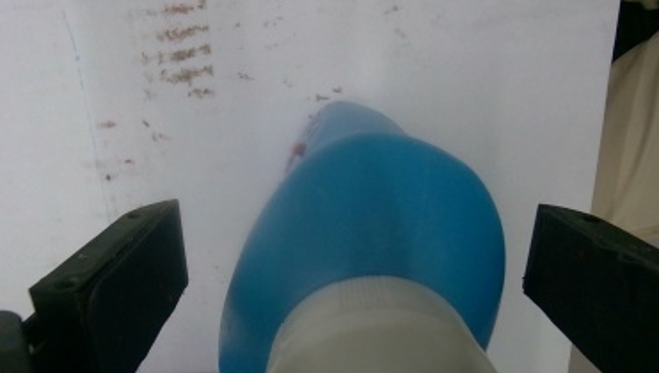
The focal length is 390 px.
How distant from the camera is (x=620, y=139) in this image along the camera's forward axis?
33.9 cm

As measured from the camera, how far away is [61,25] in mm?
212

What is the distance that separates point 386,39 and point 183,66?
120 millimetres

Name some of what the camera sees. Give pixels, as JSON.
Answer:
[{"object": "blue bottle", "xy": [373, 237]}]

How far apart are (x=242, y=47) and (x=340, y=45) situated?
2.25 inches

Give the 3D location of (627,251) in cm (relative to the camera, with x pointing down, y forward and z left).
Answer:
(1.2, 7.3, -5.5)

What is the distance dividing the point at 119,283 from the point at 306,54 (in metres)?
0.188

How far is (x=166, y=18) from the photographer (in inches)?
8.52

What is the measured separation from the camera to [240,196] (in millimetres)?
238

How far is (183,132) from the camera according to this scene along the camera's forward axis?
228 mm

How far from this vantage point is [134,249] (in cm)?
7.3

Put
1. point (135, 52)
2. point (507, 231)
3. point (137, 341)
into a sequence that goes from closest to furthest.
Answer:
point (137, 341) < point (135, 52) < point (507, 231)

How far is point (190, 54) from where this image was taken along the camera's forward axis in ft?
0.724

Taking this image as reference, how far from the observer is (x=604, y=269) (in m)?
0.075

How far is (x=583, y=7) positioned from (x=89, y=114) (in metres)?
0.300

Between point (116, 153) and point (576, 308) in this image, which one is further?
point (116, 153)

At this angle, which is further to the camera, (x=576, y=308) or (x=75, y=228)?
(x=75, y=228)

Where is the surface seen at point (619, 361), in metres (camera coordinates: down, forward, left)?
(0.033, 0.073, -0.054)
